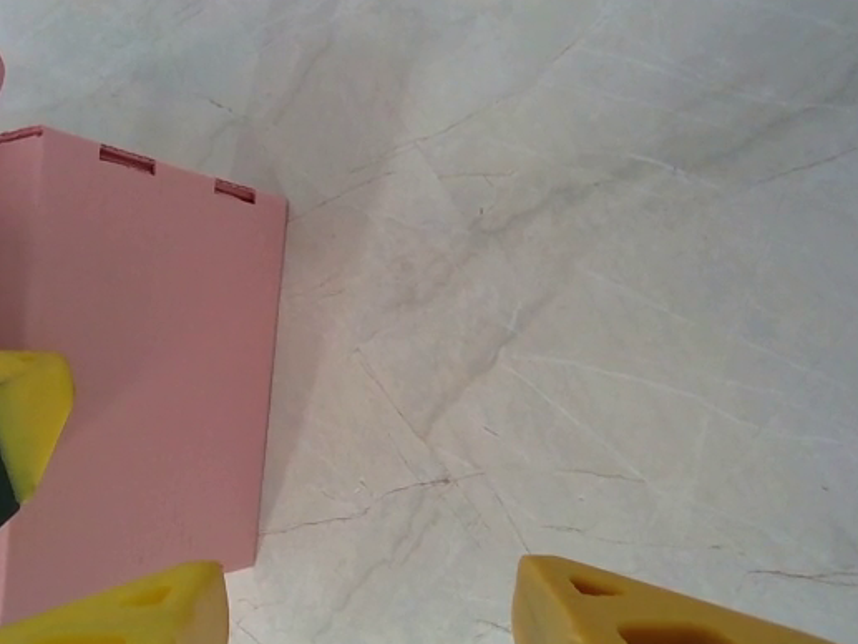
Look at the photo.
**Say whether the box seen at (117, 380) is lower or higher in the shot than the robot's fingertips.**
In the shot, the box seen at (117, 380) appears higher than the robot's fingertips.

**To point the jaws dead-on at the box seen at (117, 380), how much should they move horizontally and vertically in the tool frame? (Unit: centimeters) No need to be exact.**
Move 8 cm left and 3 cm down.

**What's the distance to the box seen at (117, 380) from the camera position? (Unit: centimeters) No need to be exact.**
About 21 cm.

